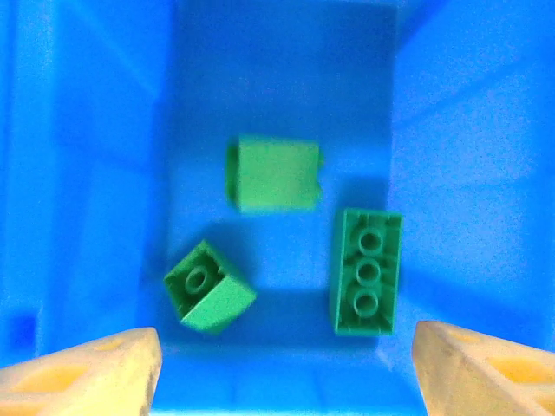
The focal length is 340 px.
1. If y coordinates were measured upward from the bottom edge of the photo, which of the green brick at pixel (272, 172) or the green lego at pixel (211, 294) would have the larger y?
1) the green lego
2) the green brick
2
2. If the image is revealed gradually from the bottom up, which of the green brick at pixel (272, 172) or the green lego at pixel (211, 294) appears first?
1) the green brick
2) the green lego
2
